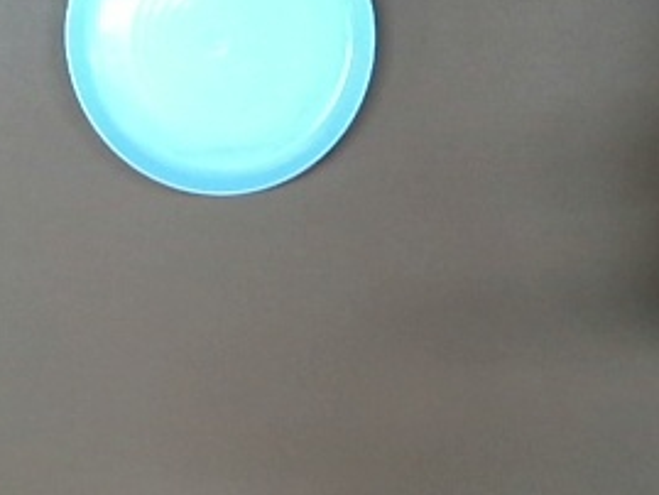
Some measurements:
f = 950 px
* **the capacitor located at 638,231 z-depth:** not found
